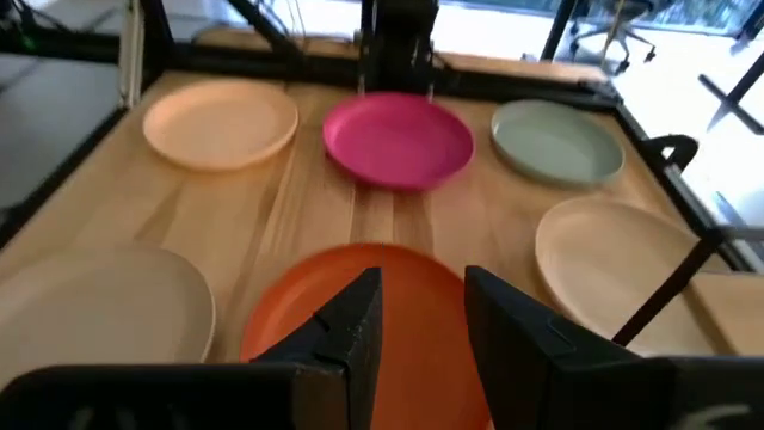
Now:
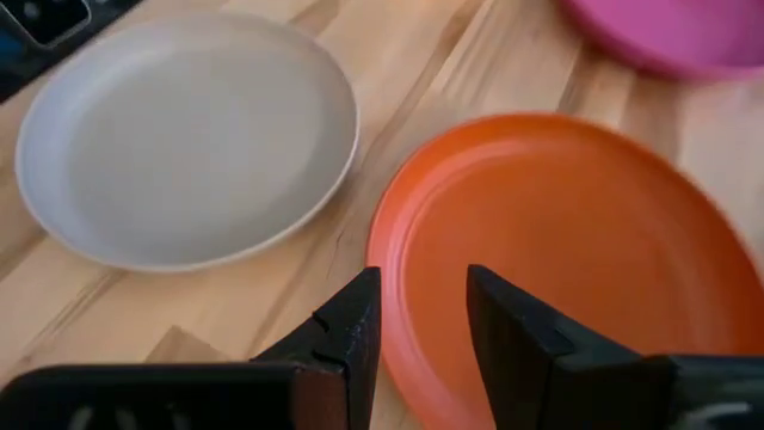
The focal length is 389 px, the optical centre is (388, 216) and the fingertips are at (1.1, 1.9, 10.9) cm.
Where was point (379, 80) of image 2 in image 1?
[220, 258]
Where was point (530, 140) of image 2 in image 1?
[338, 264]
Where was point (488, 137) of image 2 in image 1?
[308, 273]
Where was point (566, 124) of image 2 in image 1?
[360, 247]
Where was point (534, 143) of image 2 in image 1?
[341, 265]
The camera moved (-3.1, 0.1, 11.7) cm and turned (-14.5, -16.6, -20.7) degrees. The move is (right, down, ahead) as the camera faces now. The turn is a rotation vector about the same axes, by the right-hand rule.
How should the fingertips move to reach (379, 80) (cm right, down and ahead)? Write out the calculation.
In image 1: (220, 258)
Lens distortion: small
Without the rotation = (220, 258) rotated by (14.5, 16.6, 20.7) degrees = (352, 122)
Parallax in y = 122 − 80 = 42 px
Pixels from centre = 122 − 216 = -94 px
Depth = (focal length × move down − pixels from centre × move ahead) / parallax = (389 × 0.1 − (-94) × 11.7) / 42 = (38.9 − (-1099.8)) / 42 = 1138.7 / 42 = 27.1 cm
Right of the camera = (x − centre x) × depth / focal length = (379 − 388) × 27.1 / 389 = -0.6 cm
Down from the camera = (y − centre y) × depth / focal length = (80 − 216) × 27.1 / 389 = -9.5 cm
Offset = (right, down, depth) − fingertips = (-0.6, -9.5, 27.1) − (1.1, 1.9, 10.9) = (-1.7, -11.4, 16.2) cm
Between the fingers? no
